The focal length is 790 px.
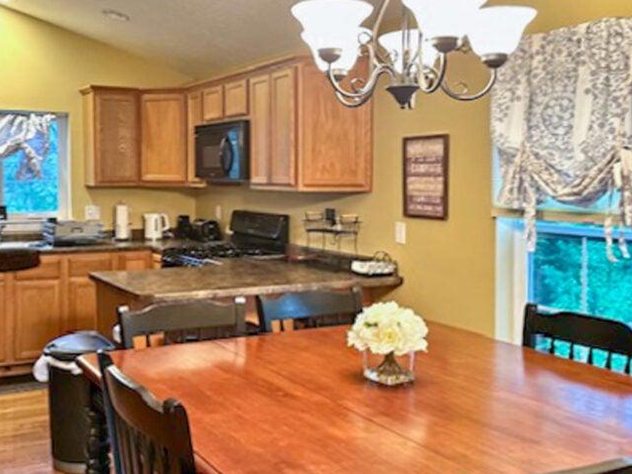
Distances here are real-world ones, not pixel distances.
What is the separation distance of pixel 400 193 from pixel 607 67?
1457 mm

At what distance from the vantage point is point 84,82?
6315mm

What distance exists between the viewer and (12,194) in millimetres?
6247

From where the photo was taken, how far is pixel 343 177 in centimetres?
447

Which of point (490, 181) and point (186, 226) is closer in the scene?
point (490, 181)

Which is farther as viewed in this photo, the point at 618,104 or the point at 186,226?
the point at 186,226

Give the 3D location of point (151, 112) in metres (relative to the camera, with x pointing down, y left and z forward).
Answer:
(-0.97, 1.28, 6.15)

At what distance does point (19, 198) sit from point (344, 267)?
3.10 metres

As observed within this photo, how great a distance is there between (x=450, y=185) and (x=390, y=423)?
2.27m

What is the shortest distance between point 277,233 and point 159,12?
160 cm

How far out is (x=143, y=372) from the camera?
2174mm

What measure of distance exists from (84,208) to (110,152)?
0.58 metres

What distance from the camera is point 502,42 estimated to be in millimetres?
2121

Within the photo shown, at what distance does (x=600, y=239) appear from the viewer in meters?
3.33

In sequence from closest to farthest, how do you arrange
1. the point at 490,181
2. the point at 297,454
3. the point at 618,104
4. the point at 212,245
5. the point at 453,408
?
1. the point at 297,454
2. the point at 453,408
3. the point at 618,104
4. the point at 490,181
5. the point at 212,245

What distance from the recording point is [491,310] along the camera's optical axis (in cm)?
368

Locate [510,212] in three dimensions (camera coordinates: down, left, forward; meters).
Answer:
(-0.10, -0.85, 3.54)

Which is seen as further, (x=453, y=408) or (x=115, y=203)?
(x=115, y=203)

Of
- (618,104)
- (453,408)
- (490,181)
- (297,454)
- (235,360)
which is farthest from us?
(490,181)

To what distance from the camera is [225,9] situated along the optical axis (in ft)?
15.1

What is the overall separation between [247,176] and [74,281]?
1599 mm

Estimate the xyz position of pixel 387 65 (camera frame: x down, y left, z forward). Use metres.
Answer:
(-0.51, -0.21, 2.42)

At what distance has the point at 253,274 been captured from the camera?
4291mm
